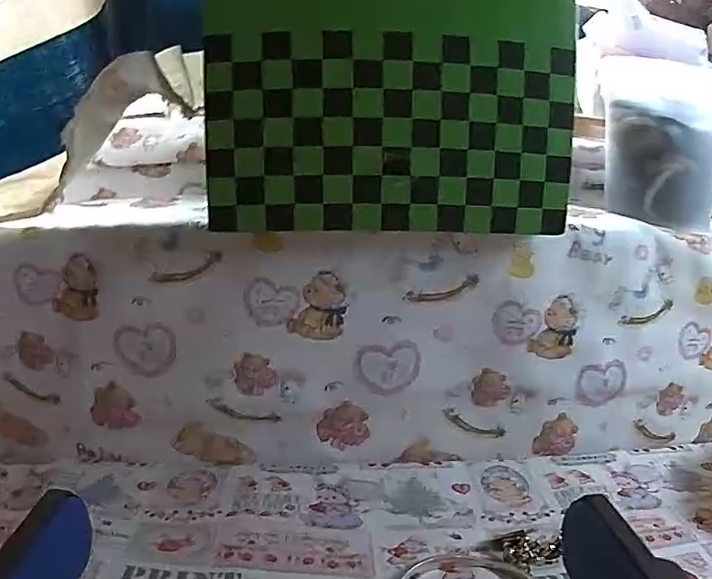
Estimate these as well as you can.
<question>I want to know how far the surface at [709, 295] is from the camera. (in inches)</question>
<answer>11.9 inches</answer>
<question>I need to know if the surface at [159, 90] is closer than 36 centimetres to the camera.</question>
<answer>Yes</answer>
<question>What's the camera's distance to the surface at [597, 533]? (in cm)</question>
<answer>8.9 centimetres</answer>
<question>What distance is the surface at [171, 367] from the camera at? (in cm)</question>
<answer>29.1 centimetres</answer>
